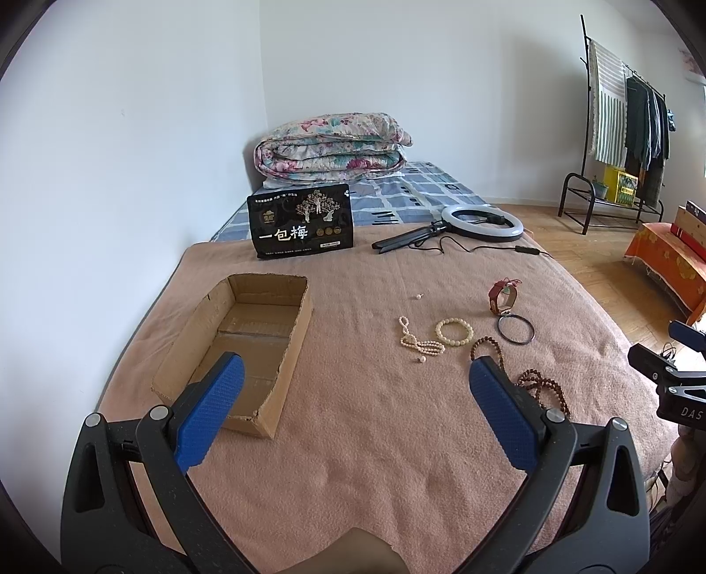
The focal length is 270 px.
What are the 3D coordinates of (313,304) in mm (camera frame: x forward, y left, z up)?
(479, 72, -45)

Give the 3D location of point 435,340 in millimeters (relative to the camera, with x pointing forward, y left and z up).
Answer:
(391, -123, -92)

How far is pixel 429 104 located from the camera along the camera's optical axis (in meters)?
1.423

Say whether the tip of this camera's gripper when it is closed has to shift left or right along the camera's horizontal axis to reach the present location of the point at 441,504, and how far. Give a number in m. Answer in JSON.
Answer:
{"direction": "right", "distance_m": 0.090}

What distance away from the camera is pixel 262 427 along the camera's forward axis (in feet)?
0.812

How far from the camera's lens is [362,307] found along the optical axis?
46.5 centimetres

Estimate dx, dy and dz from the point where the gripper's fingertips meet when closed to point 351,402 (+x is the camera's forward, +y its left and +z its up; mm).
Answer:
(183, 3, -119)

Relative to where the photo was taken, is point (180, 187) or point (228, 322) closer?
point (228, 322)

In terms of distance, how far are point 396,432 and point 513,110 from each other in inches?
81.57

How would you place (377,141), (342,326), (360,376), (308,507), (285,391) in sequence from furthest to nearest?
(377,141) → (342,326) → (360,376) → (285,391) → (308,507)

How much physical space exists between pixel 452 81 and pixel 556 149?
1.023 metres

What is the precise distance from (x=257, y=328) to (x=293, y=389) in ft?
0.441

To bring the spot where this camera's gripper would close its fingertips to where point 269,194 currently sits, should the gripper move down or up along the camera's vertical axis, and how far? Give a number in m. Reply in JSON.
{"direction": "up", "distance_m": 0.221}

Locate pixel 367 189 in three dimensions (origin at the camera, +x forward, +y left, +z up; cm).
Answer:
(109.0, -5.5, 37.1)

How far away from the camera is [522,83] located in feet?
4.161

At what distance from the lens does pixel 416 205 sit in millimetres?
924

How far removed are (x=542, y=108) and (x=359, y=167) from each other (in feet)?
5.146

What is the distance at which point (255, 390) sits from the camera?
0.323 meters

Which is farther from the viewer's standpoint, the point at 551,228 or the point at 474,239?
the point at 551,228

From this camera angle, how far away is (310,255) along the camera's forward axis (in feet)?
2.059

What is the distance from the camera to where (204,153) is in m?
0.746

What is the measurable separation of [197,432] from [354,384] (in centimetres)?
28.8

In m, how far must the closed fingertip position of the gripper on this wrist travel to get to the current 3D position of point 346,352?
0.263

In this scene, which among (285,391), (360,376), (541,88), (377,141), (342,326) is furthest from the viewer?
(541,88)

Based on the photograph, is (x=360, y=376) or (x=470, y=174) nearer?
(x=360, y=376)

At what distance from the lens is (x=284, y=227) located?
0.594 metres

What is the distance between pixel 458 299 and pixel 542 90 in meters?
2.037
